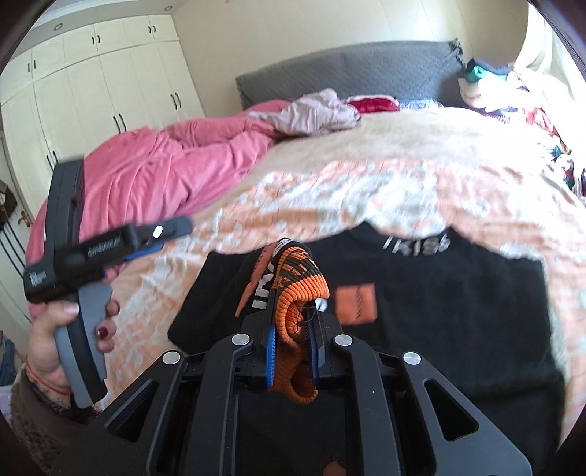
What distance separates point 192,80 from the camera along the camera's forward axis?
2.13 meters

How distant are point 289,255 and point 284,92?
2145 mm

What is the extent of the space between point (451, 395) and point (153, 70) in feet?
9.83

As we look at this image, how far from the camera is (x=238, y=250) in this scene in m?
0.37

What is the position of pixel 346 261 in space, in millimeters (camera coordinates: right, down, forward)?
(68, 27, 272)

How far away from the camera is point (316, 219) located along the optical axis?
385 mm

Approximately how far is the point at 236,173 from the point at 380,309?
2.159 ft

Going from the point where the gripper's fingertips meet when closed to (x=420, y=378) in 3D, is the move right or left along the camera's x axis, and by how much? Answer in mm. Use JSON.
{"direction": "right", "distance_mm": 39}

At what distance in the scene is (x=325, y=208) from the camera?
387mm

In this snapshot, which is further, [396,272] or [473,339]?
[396,272]

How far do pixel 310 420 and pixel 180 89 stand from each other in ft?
9.98

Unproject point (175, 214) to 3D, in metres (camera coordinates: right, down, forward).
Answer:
(-0.340, -0.077, 0.599)

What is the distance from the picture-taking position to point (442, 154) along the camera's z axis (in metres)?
0.51

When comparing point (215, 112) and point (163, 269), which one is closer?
point (163, 269)

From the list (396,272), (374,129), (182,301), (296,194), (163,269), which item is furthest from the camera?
(374,129)

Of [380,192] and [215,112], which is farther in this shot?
[215,112]

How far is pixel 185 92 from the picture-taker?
2096 mm

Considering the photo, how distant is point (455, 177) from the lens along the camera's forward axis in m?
0.39

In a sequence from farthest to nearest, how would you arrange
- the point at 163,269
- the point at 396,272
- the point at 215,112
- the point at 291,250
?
the point at 215,112 > the point at 163,269 > the point at 396,272 > the point at 291,250

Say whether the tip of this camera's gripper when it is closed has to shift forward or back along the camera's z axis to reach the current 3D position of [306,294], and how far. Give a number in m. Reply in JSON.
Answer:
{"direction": "back", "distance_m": 0.022}

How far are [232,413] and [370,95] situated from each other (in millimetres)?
2016

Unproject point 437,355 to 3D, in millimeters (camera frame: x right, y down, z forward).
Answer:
(131, 103, 149)

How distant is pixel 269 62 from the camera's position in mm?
1759

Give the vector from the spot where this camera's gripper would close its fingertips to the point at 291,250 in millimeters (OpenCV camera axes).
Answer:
(-1, -30, 3)

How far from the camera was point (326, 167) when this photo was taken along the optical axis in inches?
21.92

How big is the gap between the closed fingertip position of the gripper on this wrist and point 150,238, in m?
0.11

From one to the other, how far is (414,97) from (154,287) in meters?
2.01
